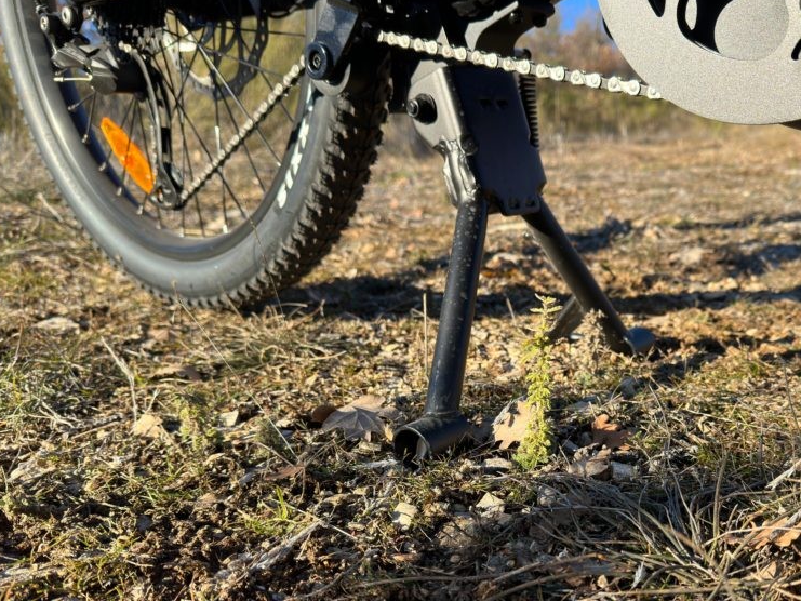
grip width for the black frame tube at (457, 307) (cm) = 2.4
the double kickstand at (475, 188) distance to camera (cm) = 90.0
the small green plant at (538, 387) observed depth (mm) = 806
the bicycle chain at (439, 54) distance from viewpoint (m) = 0.897
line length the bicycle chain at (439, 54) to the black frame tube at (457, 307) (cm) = 18.7
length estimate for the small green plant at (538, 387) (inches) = 4.4
